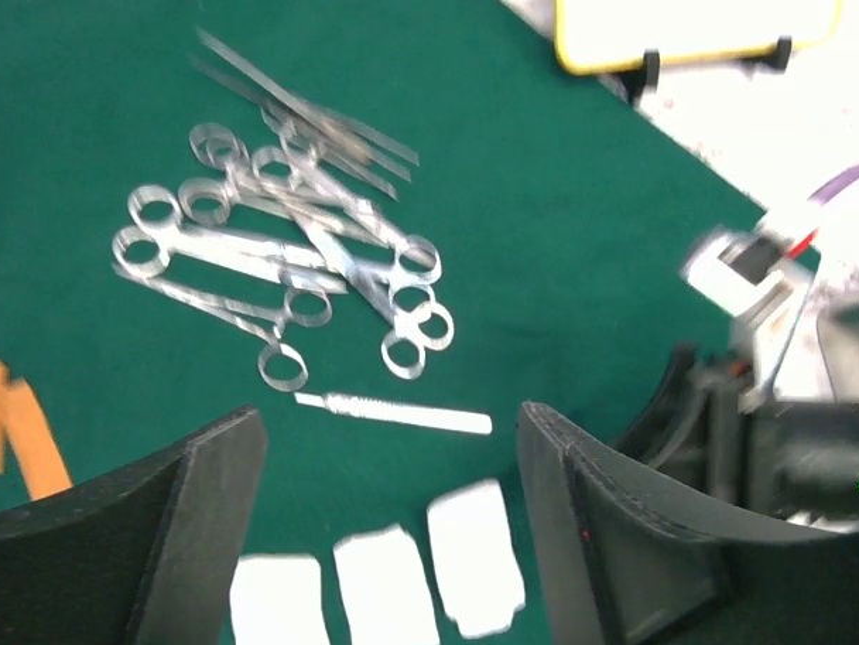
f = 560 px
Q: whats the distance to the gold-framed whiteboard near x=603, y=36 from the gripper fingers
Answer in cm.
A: Looks like 39cm.
